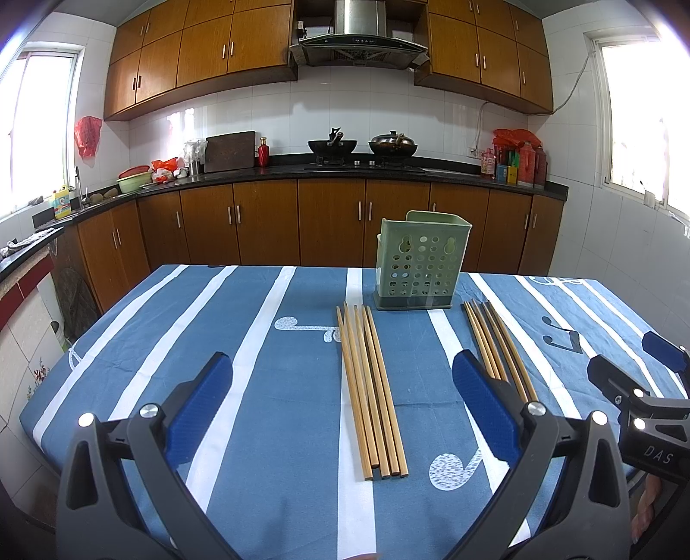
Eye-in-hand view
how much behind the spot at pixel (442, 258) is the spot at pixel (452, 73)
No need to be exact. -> 0.9 meters.
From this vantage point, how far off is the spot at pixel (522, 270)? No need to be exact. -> 1.7 meters.
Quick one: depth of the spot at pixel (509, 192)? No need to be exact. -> 1.4 meters.
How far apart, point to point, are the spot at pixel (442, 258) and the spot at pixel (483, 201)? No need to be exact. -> 1.4 meters.
